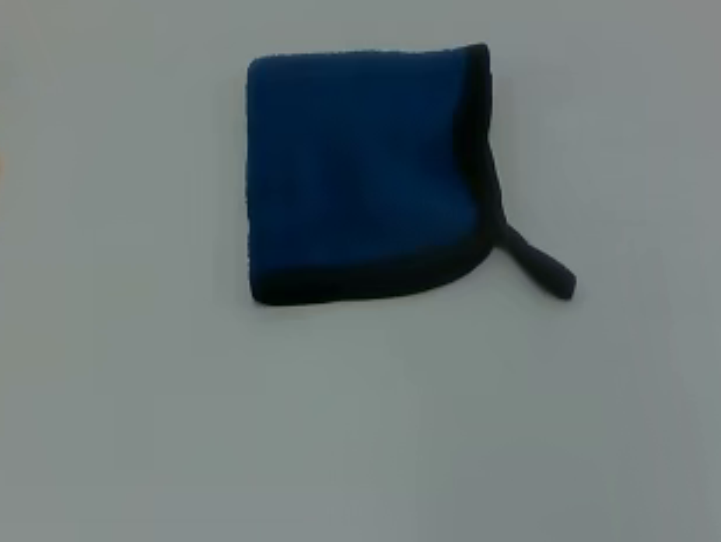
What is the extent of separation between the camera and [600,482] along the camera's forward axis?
52.6cm

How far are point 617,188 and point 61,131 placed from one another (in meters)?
0.24

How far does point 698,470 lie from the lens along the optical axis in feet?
1.73

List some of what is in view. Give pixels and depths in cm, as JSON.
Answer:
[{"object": "rag", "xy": [362, 174], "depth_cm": 60.1}]

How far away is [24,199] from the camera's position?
61.0cm

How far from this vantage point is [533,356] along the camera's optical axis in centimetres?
55.8

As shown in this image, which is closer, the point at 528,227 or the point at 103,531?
the point at 103,531

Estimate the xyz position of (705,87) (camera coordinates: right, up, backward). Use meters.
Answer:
(0.150, 0.079, -0.636)

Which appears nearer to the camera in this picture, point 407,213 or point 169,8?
point 407,213

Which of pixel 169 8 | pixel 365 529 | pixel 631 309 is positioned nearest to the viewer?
pixel 365 529

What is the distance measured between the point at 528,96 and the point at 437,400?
0.524ft

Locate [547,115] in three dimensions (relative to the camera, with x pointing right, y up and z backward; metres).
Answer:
(0.081, 0.067, -0.629)

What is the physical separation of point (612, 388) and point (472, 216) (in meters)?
0.09

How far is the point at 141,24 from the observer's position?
668mm

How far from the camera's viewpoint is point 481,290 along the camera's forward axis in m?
0.58

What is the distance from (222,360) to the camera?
56.0 cm

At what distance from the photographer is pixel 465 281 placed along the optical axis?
58.0cm

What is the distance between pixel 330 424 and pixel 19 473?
4.73 inches
